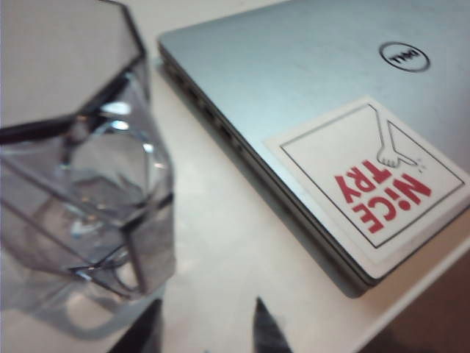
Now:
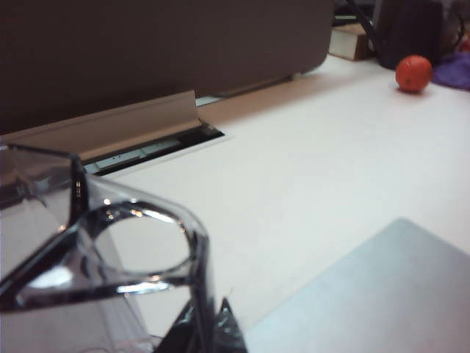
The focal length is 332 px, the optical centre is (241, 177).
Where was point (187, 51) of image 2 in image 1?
out of view
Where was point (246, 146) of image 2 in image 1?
out of view
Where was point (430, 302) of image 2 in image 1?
[423, 20]
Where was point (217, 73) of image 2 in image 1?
out of view
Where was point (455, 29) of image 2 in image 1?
out of view
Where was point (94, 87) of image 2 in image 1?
out of view
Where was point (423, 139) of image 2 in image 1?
out of view
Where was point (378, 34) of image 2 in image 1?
out of view
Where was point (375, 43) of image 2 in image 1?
out of view
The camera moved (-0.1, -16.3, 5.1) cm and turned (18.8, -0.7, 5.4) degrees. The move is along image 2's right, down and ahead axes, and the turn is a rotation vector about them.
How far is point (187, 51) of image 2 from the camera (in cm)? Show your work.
In image 1: out of view, so can't triangulate
Depth by eye: about 62.1 cm
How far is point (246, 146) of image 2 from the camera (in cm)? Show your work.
In image 1: out of view, so can't triangulate
Depth by eye: about 56.7 cm
